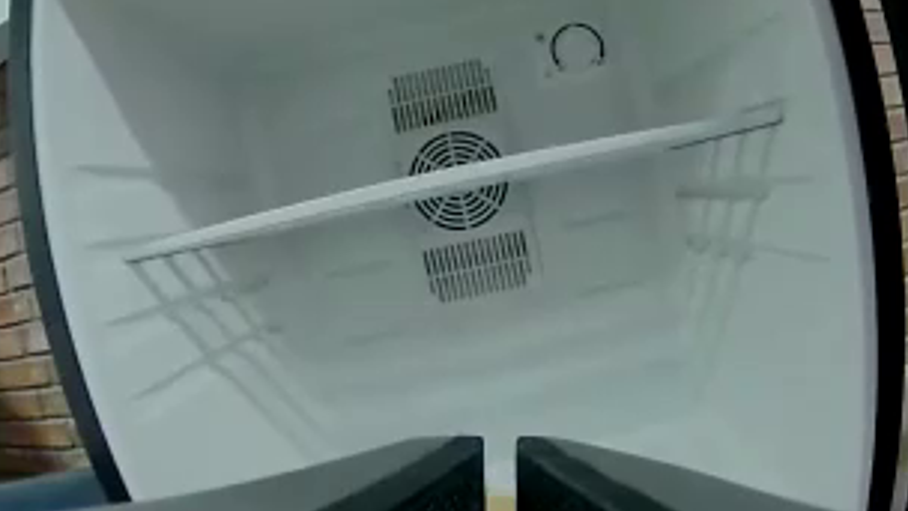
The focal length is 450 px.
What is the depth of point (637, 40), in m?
0.370
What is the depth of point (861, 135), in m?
0.174
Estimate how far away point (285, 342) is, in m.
0.371
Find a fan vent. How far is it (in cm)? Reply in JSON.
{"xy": [479, 267], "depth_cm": 39.5}
